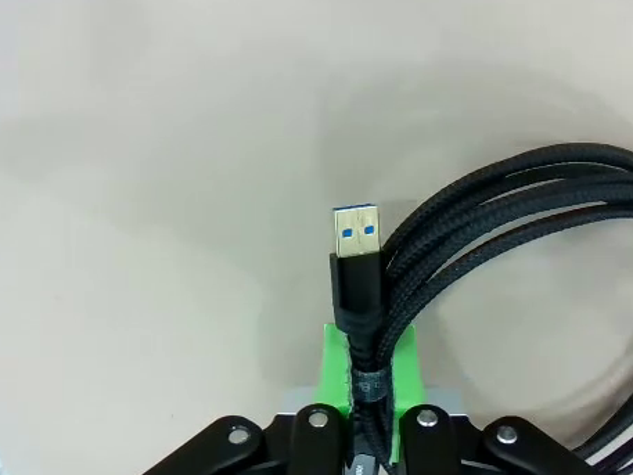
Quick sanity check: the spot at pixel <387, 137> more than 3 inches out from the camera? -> yes
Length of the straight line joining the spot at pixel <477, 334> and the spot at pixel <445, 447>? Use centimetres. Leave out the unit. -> 8.1
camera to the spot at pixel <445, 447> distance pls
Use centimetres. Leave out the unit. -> 9.6
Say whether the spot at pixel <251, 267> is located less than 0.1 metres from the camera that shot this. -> no
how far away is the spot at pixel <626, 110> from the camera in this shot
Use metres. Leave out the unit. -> 0.138
